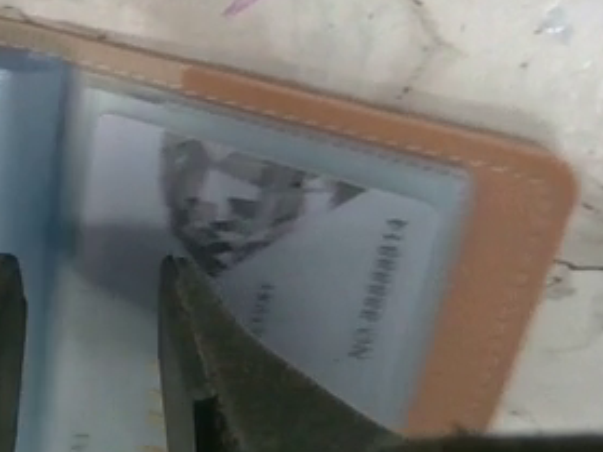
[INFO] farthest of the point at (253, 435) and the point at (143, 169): The point at (143, 169)
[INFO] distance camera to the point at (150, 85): 14.7cm
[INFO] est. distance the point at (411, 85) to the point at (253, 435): 7.8cm
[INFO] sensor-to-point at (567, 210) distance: 14.9cm
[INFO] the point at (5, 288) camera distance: 12.3cm
